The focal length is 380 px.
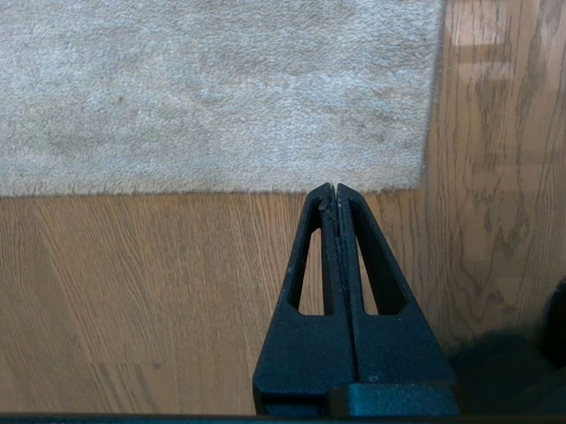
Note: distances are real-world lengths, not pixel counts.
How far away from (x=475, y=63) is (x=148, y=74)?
352 millimetres

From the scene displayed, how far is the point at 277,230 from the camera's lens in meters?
0.495

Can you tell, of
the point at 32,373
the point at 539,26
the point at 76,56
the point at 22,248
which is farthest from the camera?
the point at 32,373

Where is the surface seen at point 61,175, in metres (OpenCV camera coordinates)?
(-0.273, -0.045, 0.482)

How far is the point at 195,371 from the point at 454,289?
0.414 m

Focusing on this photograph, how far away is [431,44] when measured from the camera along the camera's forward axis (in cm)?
38.4

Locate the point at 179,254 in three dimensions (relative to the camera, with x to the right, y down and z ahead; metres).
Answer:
(-0.140, 0.059, 0.522)

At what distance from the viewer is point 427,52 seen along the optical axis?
1.268 ft

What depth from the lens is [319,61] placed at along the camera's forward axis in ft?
1.308

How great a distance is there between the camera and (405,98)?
1.321 ft

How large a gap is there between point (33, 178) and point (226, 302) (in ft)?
0.961

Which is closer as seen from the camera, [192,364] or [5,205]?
[5,205]

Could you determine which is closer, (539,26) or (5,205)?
(539,26)

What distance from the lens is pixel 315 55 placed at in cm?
39.7

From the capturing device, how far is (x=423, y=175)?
0.452 metres

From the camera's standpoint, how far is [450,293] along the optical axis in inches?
20.18

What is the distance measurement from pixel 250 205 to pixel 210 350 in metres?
0.254

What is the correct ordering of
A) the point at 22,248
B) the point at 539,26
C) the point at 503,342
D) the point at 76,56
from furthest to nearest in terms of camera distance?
the point at 22,248
the point at 503,342
the point at 76,56
the point at 539,26

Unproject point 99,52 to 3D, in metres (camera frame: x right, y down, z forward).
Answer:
(-0.196, -0.171, 0.418)

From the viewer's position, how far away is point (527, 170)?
17.19 inches

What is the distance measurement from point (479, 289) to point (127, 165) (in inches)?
19.13

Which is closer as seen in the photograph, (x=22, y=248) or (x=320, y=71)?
(x=320, y=71)

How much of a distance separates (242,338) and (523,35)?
20.55 inches
